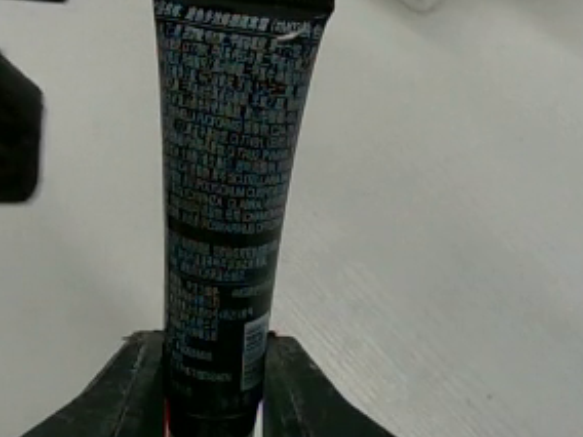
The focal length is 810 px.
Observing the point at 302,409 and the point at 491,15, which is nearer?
the point at 302,409

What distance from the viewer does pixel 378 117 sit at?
1.297 ft

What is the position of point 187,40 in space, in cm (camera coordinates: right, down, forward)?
(-1.4, -2.5, 11.1)

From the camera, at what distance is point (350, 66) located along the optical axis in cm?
41.0

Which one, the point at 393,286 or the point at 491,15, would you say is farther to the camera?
the point at 491,15

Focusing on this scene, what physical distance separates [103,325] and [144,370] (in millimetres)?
254

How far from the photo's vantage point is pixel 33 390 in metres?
0.352

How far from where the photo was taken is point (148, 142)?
1.326 ft

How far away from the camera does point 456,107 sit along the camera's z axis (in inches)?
15.47

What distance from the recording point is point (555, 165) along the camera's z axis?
374 millimetres

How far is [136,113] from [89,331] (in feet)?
0.385

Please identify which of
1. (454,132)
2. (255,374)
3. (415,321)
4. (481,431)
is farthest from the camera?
(454,132)

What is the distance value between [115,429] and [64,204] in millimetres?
315

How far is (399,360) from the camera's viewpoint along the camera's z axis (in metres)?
0.342

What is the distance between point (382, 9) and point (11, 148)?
364mm

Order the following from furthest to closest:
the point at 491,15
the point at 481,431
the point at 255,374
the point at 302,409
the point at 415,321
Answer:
the point at 491,15 → the point at 415,321 → the point at 481,431 → the point at 255,374 → the point at 302,409

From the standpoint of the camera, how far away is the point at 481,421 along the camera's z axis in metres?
0.328

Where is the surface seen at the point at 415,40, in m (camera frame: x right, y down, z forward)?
(0.061, -0.089, 0.413)

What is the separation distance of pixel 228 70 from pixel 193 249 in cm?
2.7

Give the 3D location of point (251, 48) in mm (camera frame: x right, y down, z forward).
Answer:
(-6, -23, 109)

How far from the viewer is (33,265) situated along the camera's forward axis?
0.380m
